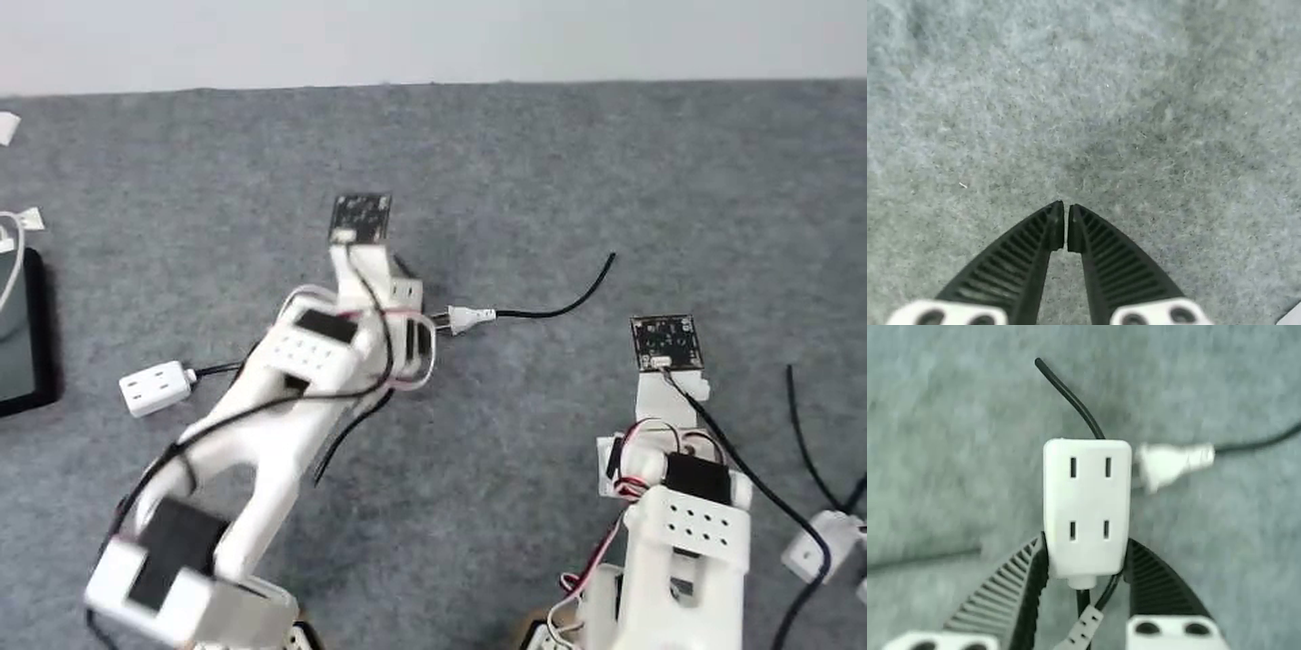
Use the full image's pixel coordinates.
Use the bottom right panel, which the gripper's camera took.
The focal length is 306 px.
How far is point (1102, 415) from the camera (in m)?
0.17
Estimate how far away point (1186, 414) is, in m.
0.18
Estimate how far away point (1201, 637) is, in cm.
7.2
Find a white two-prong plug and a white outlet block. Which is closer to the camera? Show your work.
White two-prong plug: at (1175, 459), depth ≈ 16.0 cm
White outlet block: at (1087, 515), depth ≈ 11.0 cm
Depths: 11.0 < 16.0
Closer to the camera: white outlet block
